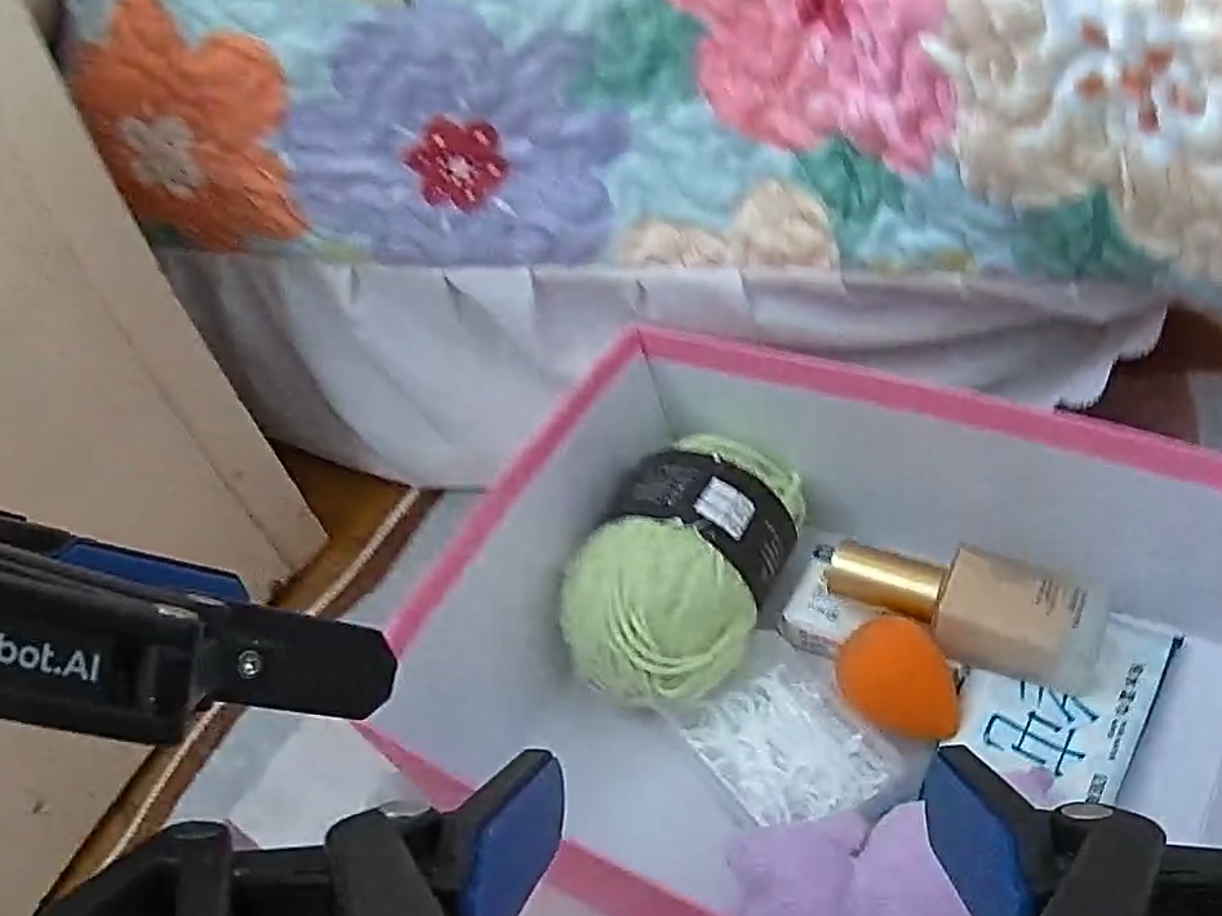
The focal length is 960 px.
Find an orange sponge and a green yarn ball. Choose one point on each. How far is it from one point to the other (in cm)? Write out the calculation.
Orange sponge: pixel (897, 679), depth ≈ 34.5 cm
Green yarn ball: pixel (665, 621), depth ≈ 35.3 cm
Gap in the image plane ≈ 8.7 cm
Depth gap = 35.3 - 34.5 = 0.8 cm
Straight-line distance = √(gap in the image plane² + depth gap²) = √(8.7² + 0.8²) = 8.7 cm
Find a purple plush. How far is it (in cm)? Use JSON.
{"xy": [884, 885], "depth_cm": 29.0}
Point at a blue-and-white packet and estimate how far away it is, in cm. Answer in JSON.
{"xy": [1078, 724], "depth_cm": 34.1}
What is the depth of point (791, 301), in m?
0.41
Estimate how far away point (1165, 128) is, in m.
0.24
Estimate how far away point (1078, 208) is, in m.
0.29
